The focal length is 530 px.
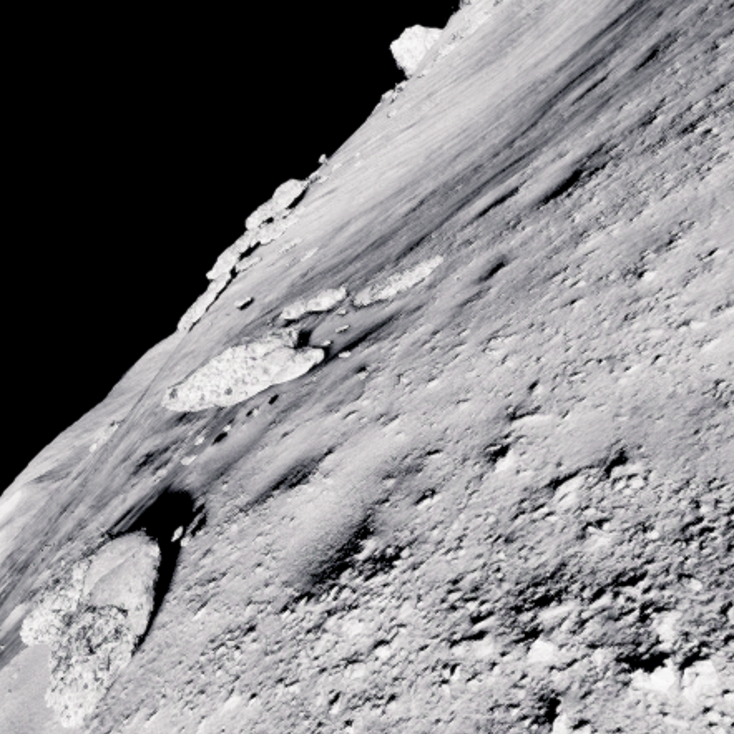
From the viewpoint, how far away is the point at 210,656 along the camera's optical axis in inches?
94.6

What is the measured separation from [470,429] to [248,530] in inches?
59.0

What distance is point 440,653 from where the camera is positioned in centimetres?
177

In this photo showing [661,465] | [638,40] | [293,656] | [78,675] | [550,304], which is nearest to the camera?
[661,465]

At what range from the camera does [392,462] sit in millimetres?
2869

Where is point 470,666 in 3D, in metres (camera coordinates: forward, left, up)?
(1.68, -0.32, -0.94)

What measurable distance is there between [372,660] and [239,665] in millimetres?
726

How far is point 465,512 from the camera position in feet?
7.39

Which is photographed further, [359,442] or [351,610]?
[359,442]

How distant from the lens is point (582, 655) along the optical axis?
5.04 feet

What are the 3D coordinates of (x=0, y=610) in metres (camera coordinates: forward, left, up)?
(12.75, 9.69, -6.44)

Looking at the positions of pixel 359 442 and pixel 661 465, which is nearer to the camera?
pixel 661 465

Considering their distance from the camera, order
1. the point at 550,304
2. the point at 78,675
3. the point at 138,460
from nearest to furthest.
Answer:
1. the point at 78,675
2. the point at 550,304
3. the point at 138,460

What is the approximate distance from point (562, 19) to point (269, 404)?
20.1 metres

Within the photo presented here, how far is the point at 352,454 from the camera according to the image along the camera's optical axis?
3.20m

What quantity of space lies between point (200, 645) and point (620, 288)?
2.83 m

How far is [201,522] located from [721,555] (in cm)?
312

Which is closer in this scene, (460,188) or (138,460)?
(138,460)

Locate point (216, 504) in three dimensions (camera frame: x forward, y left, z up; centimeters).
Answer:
(383, 114, -103)

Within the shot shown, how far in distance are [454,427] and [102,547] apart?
8.38 ft

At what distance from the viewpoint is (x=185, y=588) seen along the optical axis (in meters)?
3.04

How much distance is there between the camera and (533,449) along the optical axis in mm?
2337

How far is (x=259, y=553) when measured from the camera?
2.88 m
